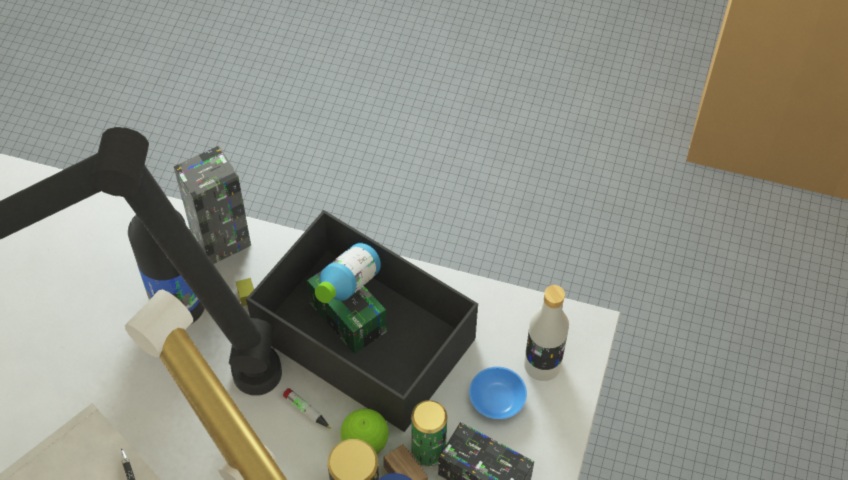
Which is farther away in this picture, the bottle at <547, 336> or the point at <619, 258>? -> point at <619, 258>
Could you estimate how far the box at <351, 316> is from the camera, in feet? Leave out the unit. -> 7.3
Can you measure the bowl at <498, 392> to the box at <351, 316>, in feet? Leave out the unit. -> 0.9
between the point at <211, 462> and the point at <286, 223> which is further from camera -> point at <286, 223>
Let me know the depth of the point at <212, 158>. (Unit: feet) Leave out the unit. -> 7.3
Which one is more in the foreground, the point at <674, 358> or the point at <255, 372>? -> point at <255, 372>
